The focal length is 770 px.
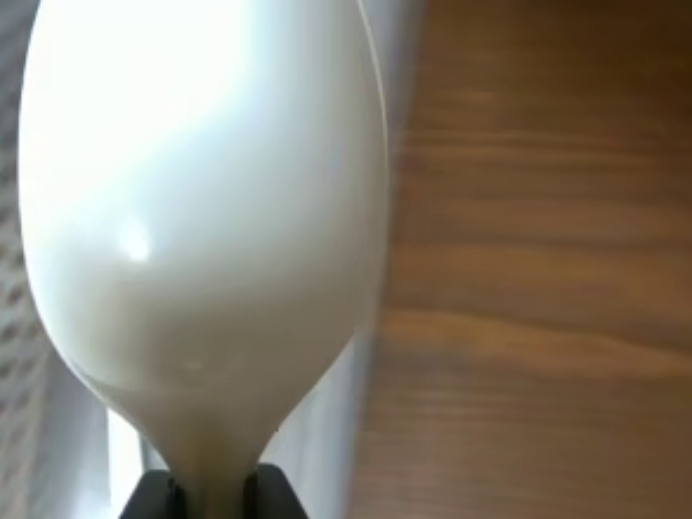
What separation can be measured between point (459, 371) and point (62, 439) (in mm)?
154

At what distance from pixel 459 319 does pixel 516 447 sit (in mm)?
49

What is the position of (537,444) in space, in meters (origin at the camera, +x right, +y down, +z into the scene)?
(0.066, 0.066, 0.293)

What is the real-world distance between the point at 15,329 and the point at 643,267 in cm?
22.4

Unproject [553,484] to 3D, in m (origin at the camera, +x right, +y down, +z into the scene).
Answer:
(0.072, 0.080, 0.292)

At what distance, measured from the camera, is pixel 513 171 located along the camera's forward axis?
0.295 metres

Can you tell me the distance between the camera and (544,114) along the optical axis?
0.296m

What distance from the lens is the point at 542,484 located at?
0.959ft

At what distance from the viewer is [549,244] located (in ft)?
0.965

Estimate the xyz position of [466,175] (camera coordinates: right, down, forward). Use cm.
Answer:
(4.2, -3.1, 29.5)

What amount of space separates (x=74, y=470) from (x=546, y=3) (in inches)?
9.87

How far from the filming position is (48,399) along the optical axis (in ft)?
0.943

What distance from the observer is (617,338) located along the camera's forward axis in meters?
0.294

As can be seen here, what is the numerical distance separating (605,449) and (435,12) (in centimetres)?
16.9

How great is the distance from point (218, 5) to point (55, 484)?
0.790 feet

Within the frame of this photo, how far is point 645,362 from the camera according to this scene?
0.294 metres

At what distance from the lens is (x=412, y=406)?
0.292 metres

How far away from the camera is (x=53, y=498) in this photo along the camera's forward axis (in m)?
0.288
